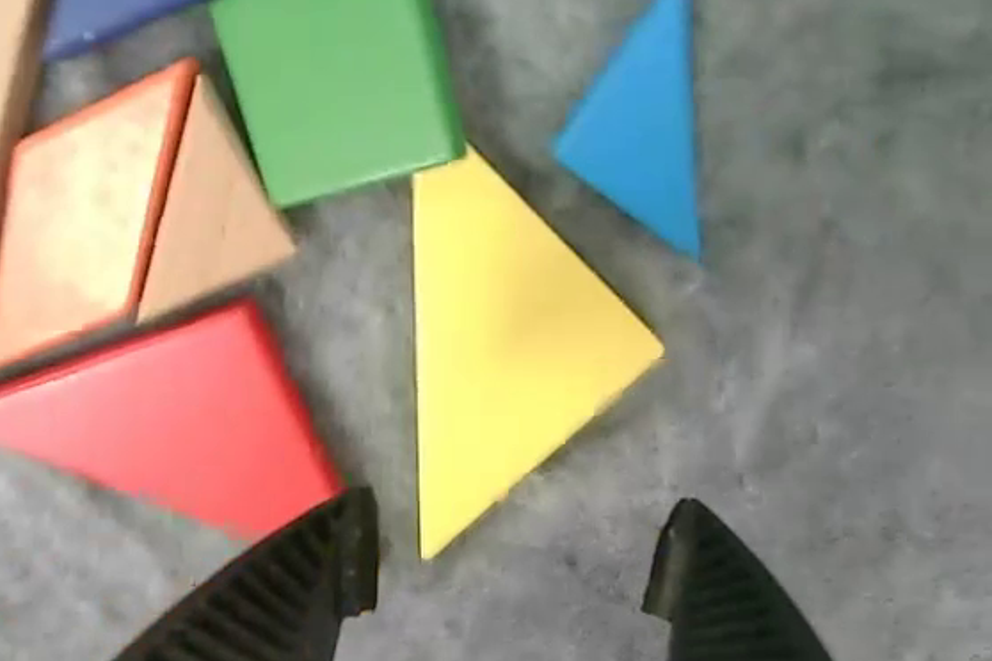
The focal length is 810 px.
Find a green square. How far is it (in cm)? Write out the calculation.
Pixel: (338, 77)
Opposite edges: (236, 101), (442, 44)
Size in the image = √((442 − 236)² + (101 − 44)²) = 214 px
Actual size ≈ 3.7 cm
Distance from the camera = focal length × actual size / size in the image = 810 × 3.7 / 214 = 14.0 cm
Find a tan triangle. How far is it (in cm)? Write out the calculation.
Pixel: (219, 210)
Opposite edges: (167, 196), (286, 226)
Size in the image = √((286 − 167)² + (226 − 196)²) = 123 px
Actual size ≈ 2.2 cm
Distance from the camera = focal length × actual size / size in the image = 810 × 2.2 / 123 = 14.5 cm
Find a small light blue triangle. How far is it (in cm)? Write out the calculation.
Pixel: (646, 121)
Opposite edges: (566, 123), (694, 118)
Size in the image = √((694 − 566)² + (123 − 118)²) = 128 px
Actual size ≈ 2.2 cm
Distance from the camera = focal length × actual size / size in the image = 810 × 2.2 / 128 = 13.9 cm
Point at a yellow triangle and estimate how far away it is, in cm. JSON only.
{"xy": [504, 342], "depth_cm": 16.0}
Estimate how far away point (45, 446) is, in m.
0.166
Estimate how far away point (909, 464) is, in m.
0.174
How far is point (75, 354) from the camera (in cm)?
16.8
